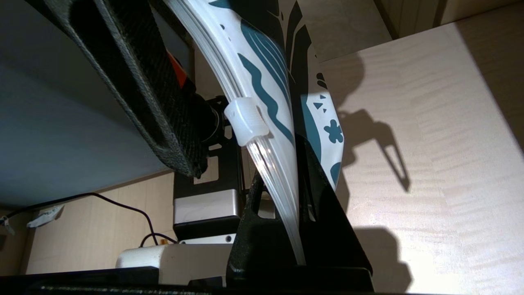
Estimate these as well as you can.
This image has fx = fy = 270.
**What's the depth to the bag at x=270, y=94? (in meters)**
0.077 meters

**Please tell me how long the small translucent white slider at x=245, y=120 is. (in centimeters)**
1.2 centimeters

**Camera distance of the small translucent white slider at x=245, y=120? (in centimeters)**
6.6 centimeters

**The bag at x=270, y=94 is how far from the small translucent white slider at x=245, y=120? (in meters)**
0.016 meters

